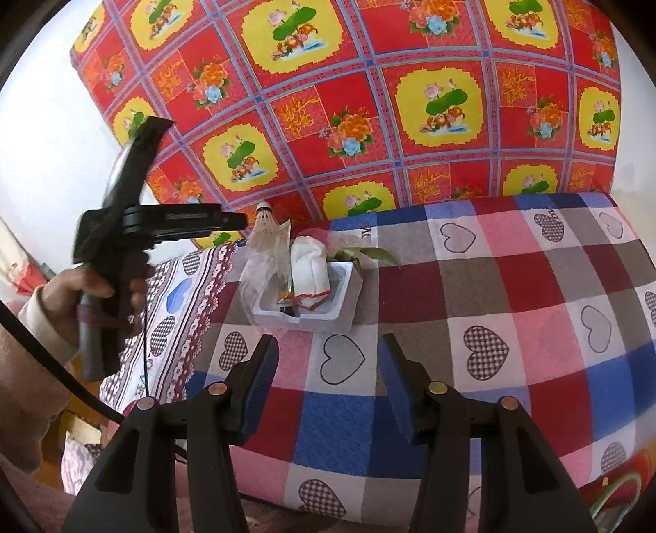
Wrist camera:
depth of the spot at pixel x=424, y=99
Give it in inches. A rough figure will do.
About 9 in
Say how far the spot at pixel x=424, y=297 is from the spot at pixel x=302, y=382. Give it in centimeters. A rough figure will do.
About 15 cm
